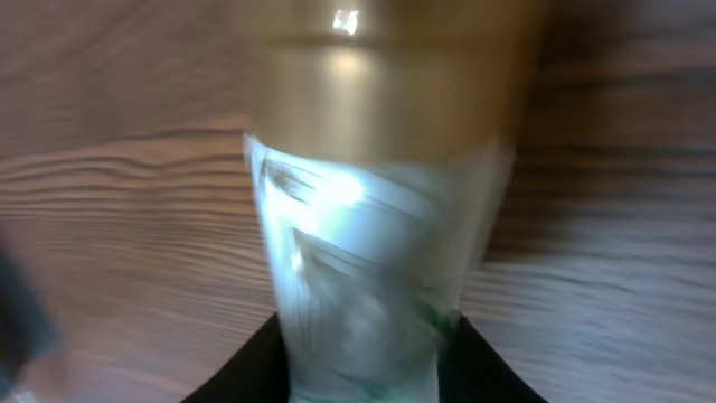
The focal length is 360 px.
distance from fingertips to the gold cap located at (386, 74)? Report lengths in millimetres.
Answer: 64
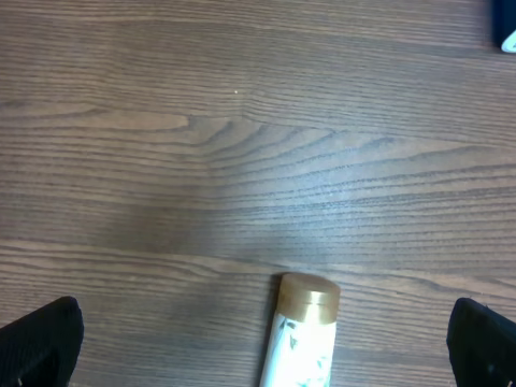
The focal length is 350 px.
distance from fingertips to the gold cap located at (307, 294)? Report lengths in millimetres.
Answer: 173
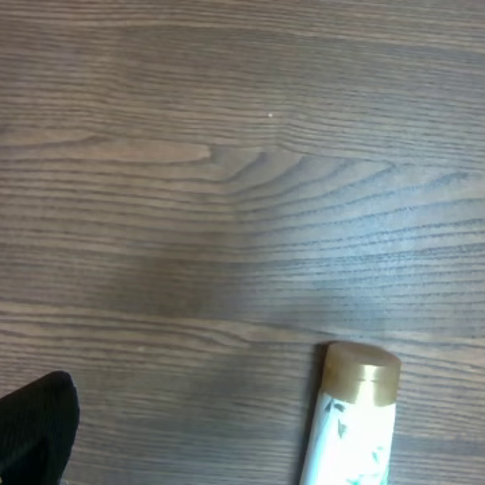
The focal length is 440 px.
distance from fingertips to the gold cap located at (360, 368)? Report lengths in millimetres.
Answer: 174
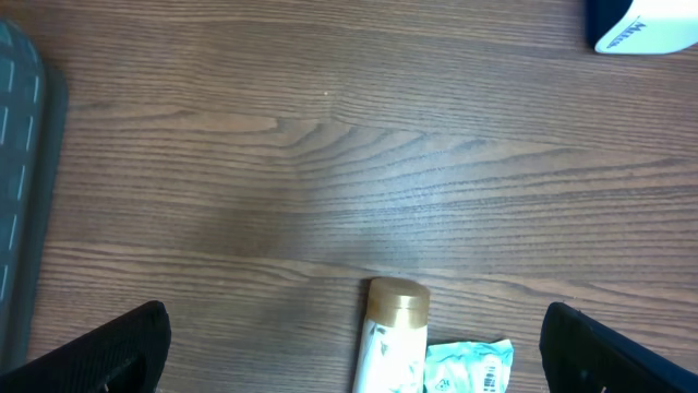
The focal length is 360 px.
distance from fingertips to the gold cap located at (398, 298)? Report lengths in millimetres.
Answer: 174
